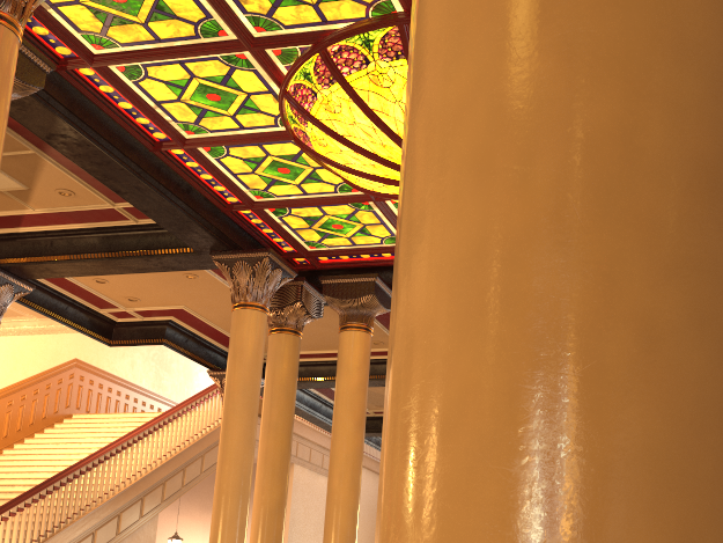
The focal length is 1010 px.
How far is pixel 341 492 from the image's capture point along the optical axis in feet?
34.0

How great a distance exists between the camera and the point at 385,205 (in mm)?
9970

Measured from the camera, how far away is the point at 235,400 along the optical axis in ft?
33.6

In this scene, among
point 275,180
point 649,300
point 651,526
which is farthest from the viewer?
point 275,180

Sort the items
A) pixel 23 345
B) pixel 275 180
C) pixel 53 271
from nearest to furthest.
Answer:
1. pixel 275 180
2. pixel 53 271
3. pixel 23 345

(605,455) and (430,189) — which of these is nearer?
(605,455)

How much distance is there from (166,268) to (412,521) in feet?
35.4

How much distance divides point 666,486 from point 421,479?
0.18m

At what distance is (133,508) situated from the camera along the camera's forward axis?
16175mm

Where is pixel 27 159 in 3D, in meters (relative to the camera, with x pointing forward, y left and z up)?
(9.86, 2.93, 0.94)

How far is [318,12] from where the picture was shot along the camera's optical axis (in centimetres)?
722

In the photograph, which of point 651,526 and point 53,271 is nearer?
point 651,526

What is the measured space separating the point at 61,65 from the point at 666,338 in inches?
314

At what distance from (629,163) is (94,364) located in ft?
72.6

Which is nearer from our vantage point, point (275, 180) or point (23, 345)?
point (275, 180)

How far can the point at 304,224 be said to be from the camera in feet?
34.8

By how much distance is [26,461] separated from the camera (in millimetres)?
18408

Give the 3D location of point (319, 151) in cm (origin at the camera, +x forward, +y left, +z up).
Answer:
(850, 32, 94)

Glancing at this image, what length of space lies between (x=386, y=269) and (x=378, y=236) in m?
0.80

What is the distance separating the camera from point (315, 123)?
26.3 ft

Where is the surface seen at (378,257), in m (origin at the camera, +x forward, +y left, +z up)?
(11.30, -0.19, 0.14)

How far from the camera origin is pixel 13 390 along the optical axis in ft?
64.6

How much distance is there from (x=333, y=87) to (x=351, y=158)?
0.76 meters
